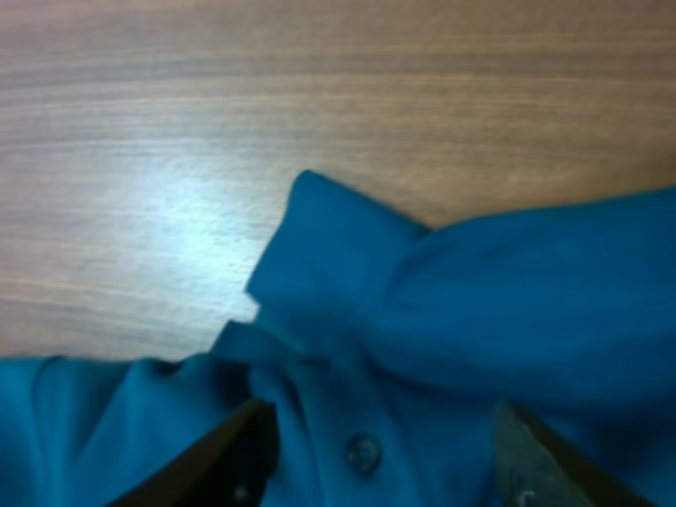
Along the line the hand is pointing, how far ahead of the fingertips does the shirt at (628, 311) lie?
(a) 9.8 centimetres (b) 17.5 centimetres (c) 31.5 centimetres (d) 56.6 centimetres
-> a
I need to center on the shirt. Shift left or right?
(a) left (b) right
-> b
